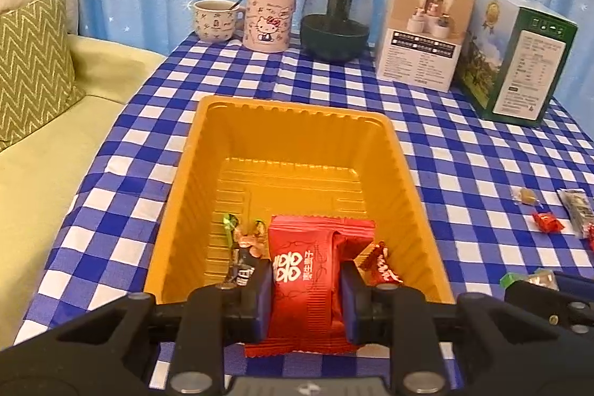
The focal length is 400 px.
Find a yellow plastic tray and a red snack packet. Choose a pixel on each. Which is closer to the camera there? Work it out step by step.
Yellow plastic tray: pixel (191, 176), depth ≈ 33.3 cm
Red snack packet: pixel (306, 288), depth ≈ 13.6 cm
Compare the depths: 13.6 < 33.3
Closer to the camera: red snack packet
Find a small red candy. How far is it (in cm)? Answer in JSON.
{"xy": [383, 264], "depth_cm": 32.8}
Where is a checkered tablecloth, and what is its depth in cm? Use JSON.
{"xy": [452, 155], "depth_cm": 51.6}
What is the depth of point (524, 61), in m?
0.542
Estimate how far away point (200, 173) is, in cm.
35.7
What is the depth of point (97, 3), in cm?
109.9
